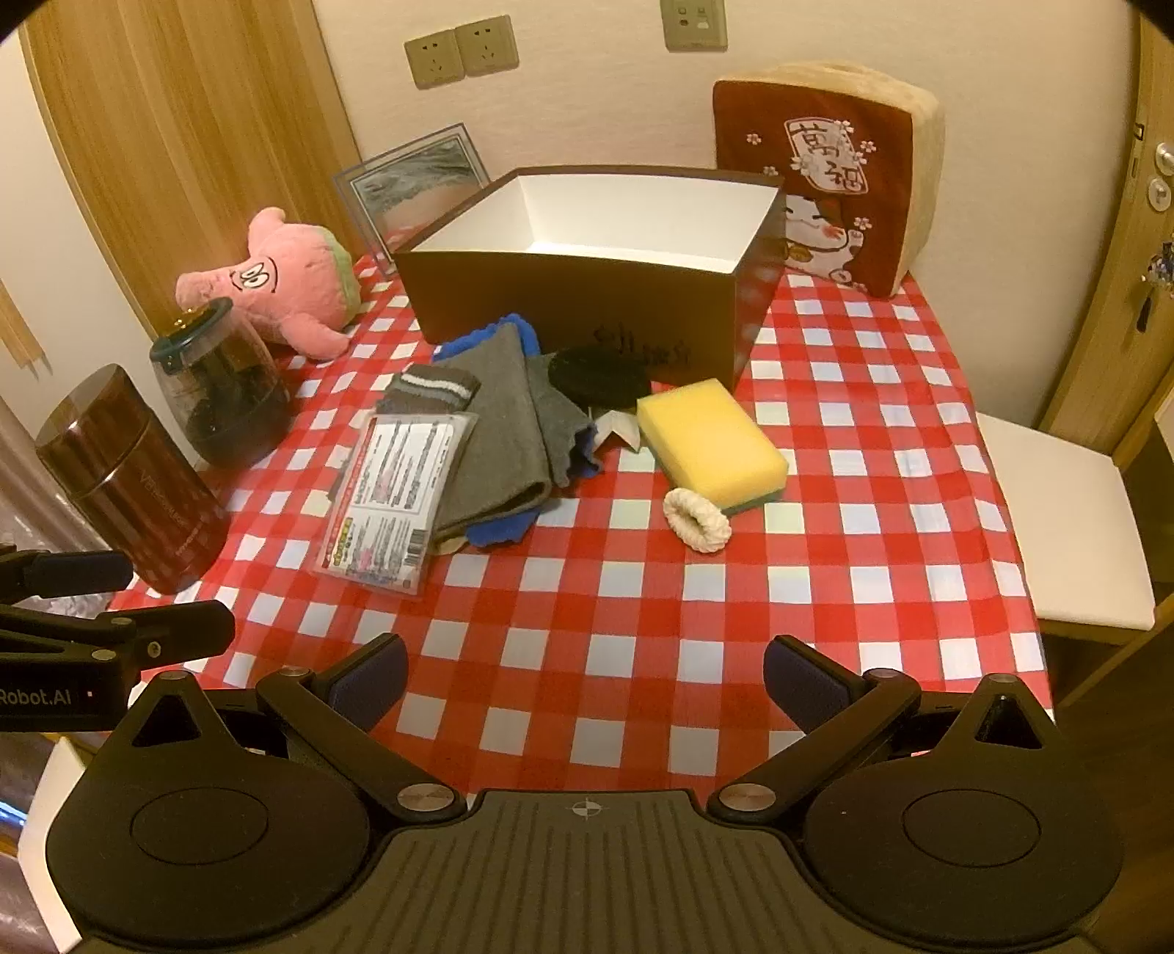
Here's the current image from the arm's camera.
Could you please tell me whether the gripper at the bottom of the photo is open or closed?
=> The gripper is open.
Identify the one closer to the camera: the yellow sponge at pixel (709, 444) or the pink plush toy at pixel (294, 282). Answer in a sentence.
=> The nearer to the camera, of the yellow sponge at pixel (709, 444) and the pink plush toy at pixel (294, 282), is the yellow sponge.
Verify: width of the white scrunchie at pixel (695, 519) > 30 millimetres? (Y/N)
=> Y
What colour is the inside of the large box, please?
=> White.
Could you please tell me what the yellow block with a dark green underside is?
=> It is a cleaning sponge.
